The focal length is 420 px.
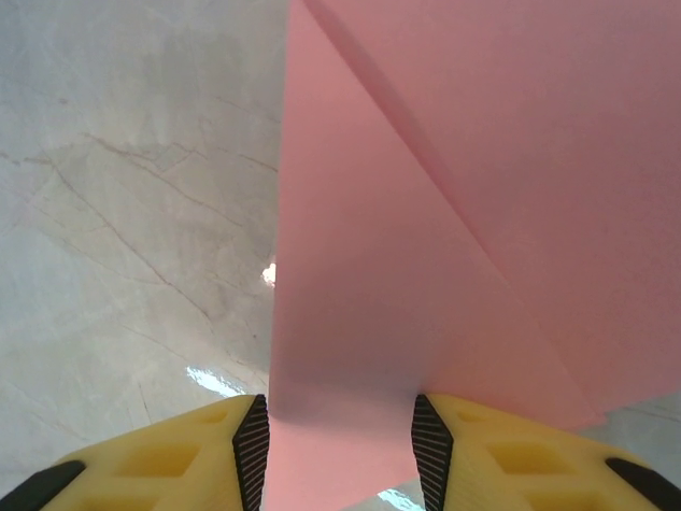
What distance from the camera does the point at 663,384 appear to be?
7.5 cm

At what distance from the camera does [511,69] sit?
6.9 centimetres

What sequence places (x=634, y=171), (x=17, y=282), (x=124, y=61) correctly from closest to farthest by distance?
(x=634, y=171) → (x=124, y=61) → (x=17, y=282)

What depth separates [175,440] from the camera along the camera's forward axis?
7.0 centimetres

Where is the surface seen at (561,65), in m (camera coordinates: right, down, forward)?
(0.035, -0.030, 0.067)

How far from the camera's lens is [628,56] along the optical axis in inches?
2.50

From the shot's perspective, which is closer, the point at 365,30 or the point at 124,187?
the point at 365,30

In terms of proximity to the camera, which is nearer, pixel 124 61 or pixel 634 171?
pixel 634 171

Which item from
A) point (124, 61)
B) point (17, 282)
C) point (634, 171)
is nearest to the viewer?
point (634, 171)

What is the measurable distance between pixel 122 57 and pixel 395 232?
0.238 feet

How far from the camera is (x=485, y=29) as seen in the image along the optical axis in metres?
0.069

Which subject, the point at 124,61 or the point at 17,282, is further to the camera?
the point at 17,282

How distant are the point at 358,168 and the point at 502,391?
53 mm

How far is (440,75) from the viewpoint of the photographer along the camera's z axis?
7.3cm

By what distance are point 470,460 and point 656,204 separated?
5.0cm

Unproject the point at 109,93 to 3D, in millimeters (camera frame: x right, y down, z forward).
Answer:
(-54, -38, 97)

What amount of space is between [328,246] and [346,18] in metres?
0.043

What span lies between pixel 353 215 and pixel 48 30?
0.086 metres

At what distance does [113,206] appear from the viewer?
107 millimetres

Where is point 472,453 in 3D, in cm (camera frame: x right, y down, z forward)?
(2.0, 3.0, 6.5)

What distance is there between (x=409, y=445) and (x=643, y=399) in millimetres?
47

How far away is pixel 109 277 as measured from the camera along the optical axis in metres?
0.115

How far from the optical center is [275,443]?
11.1 cm
